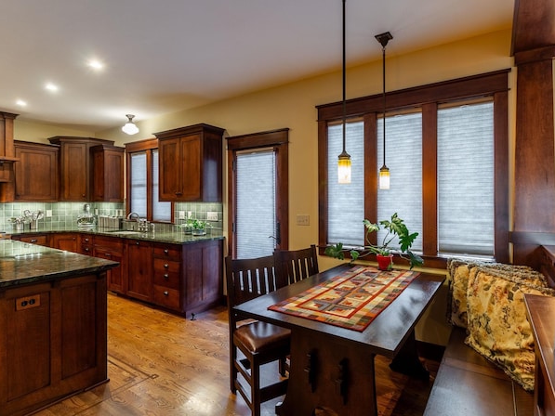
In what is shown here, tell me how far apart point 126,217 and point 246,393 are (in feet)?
13.8

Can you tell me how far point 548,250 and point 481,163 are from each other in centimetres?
86

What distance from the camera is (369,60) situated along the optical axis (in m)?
3.11

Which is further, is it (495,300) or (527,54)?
(527,54)

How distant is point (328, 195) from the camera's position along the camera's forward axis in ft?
11.2

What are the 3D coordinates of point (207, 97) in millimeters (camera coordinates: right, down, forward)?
(-899, -1430, 4114)

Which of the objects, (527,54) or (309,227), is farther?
(309,227)

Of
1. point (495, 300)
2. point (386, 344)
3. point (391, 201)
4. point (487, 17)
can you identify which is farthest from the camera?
point (391, 201)

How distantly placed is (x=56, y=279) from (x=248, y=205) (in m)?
2.32

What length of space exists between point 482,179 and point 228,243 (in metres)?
2.92

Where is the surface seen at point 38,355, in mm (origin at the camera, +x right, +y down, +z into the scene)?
(-1549, 955, 2056)

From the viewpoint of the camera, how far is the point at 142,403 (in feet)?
7.10

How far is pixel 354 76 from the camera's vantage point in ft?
10.6

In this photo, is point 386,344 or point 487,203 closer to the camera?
point 386,344

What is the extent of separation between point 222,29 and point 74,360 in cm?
269

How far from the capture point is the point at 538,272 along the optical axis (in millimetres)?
2247

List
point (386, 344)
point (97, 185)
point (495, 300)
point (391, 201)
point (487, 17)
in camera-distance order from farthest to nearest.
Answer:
point (97, 185)
point (391, 201)
point (487, 17)
point (495, 300)
point (386, 344)

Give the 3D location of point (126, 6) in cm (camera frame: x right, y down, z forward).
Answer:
(-104, -139, 219)

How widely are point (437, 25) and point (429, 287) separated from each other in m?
1.99

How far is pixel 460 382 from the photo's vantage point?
1.61m

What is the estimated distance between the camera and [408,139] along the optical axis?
9.78 ft

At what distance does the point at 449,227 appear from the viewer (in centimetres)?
281

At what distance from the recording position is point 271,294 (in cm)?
203
